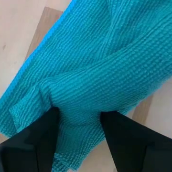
Laterally, the teal towel located at (75, 102) lies away from the gripper tips by 0.4 cm left.
